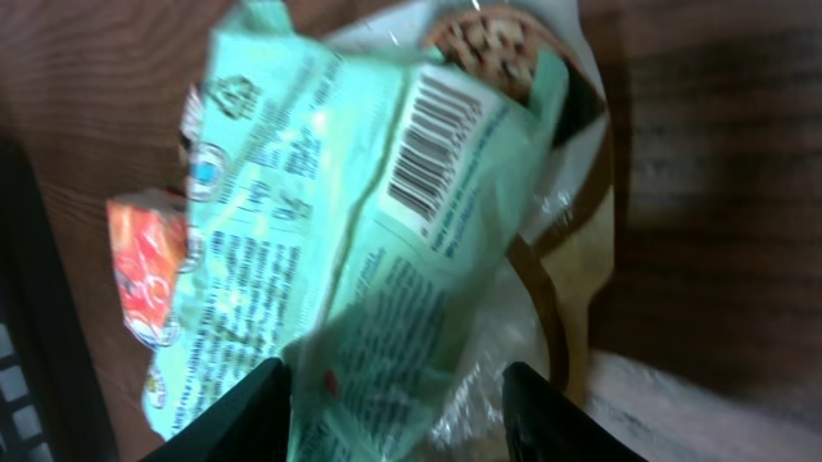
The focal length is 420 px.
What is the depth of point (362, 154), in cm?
7.6
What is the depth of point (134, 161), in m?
0.222
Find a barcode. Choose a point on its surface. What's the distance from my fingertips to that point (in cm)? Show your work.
Where the fingertips would meet: pixel (406, 382), depth: about 9.5 cm
Barcode: pixel (443, 111), depth: about 7.0 cm
Ahead = object depth - fingertip depth = 7.0 - 9.5 = -2.5 cm
Right of the fingertips: about 0.6 cm
Down from the fingertips: about -5.5 cm
Total distance = sqrt(ahead^2 + right^2 + down^2) = sqrt((-2.5)^2 + 0.6^2 + (-5.5)^2) = 6.1 cm
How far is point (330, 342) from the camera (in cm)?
8.1
